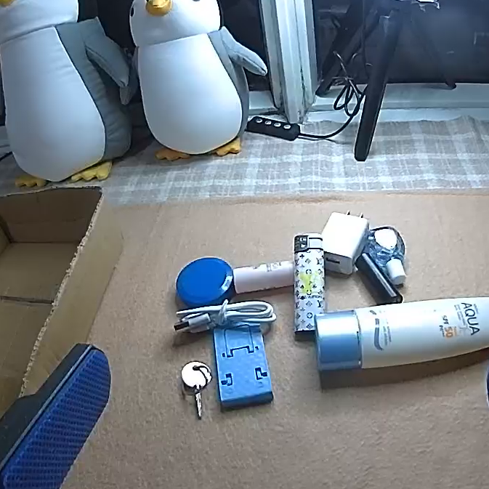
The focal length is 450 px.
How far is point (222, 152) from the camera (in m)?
0.536
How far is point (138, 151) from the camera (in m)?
0.569
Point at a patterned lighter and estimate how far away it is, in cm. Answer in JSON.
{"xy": [308, 247], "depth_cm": 36.4}
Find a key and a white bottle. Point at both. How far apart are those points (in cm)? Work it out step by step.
Key: pixel (195, 375), depth ~ 31.3 cm
White bottle: pixel (409, 332), depth ~ 29.8 cm
Difference in the image plane ~ 15.8 cm
Depth difference = 31.3 - 29.8 = 1.5 cm
Distance = sqrt(difference in the image plane**2 + depth difference**2) = sqrt(15.8**2 + 1.5**2) = 15.9 cm
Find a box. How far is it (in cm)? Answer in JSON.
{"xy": [17, 290], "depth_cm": 38.4}
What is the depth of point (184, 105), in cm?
48.0
